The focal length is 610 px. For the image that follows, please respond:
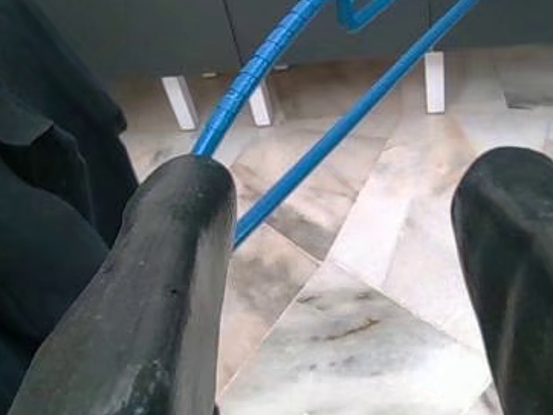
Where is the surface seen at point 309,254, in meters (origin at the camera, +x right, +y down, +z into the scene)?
(0.059, 0.081, 1.064)

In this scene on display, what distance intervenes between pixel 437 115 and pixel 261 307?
563mm

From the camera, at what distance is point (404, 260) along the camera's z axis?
3.324 feet

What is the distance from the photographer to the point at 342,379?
0.889 metres

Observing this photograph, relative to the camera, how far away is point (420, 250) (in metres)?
1.018

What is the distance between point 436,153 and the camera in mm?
1179

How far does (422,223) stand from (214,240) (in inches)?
39.60

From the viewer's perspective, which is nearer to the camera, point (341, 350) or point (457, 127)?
point (341, 350)

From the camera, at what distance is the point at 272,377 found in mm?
914

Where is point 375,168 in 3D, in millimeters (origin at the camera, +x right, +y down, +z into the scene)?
(193, -74, 1182)

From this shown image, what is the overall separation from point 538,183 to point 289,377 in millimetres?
861

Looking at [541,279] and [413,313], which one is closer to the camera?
[541,279]

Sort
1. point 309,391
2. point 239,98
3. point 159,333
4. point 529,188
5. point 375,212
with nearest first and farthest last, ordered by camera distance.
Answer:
point 159,333 → point 529,188 → point 239,98 → point 309,391 → point 375,212

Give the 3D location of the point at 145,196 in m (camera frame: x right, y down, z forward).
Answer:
(-0.018, -0.002, 0.086)

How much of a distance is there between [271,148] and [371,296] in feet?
1.453

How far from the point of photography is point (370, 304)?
0.967 metres

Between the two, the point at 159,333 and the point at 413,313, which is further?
the point at 413,313

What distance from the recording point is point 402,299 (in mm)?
959

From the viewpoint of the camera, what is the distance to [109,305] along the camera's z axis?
0.065 m

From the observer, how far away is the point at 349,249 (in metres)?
1.054

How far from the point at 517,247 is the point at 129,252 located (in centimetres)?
4.8

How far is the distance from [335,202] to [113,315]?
1082mm

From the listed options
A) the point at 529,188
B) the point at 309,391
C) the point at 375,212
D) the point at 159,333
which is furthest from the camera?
the point at 375,212
